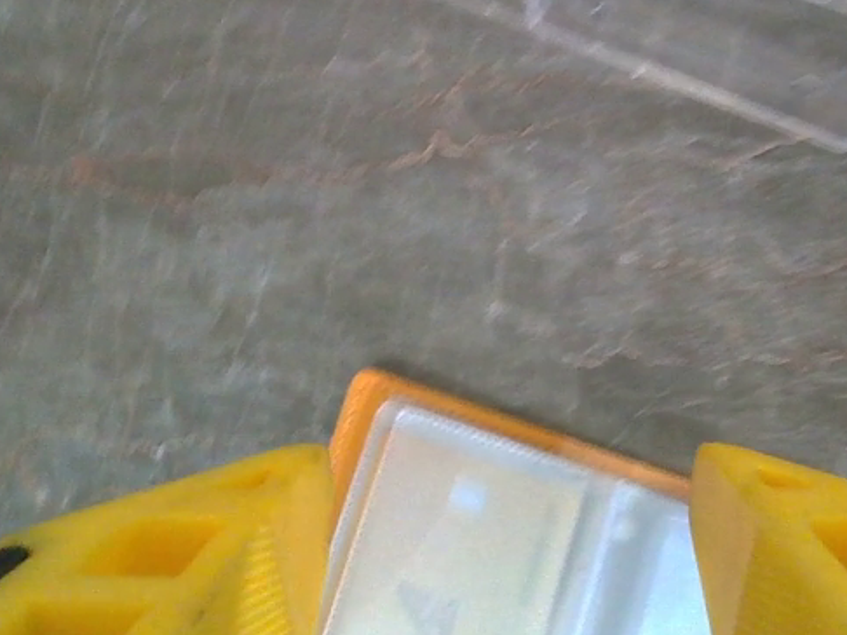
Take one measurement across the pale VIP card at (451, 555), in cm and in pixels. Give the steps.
Physical size ≈ 5.3 cm
Edges: (358, 531), (559, 585)
Apparent size = √((559 - 358)² + (585 - 531)²) = 208 px
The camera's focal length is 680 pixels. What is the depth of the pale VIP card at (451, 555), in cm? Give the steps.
Distance from the camera = focal length × physical size / apparent size = 680 × 5.3 / 208 = 17.3 cm
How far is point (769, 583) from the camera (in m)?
0.07
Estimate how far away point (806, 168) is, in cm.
18.6
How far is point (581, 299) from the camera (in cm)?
18.8
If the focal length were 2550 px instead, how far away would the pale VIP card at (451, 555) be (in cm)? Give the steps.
Distance from the camera = focal length × physical size / apparent size = 2550 × 5.3 / 208 = 65.0 cm
